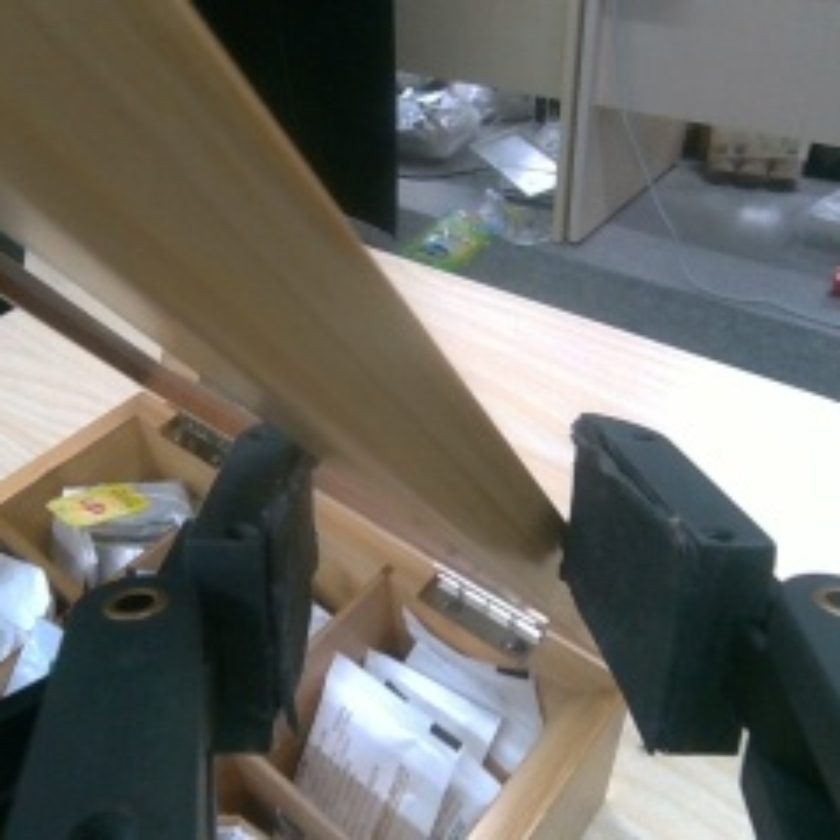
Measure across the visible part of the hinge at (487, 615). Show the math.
Real size ≈ 3.7 cm
Edge pixels: (429, 586), (538, 641)
Size in the image = √((538 − 429)² + (641 − 586)²) = 122 px
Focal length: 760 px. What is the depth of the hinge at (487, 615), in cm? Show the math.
Depth = focal length × real size / size in the image = 760 × 3.7 / 122 = 23.0 cm
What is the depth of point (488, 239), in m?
1.842
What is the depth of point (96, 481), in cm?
31.3
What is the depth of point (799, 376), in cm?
137.9
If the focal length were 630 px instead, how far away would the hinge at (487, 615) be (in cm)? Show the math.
Depth = focal length × real size / size in the image = 630 × 3.7 / 122 = 19.1 cm
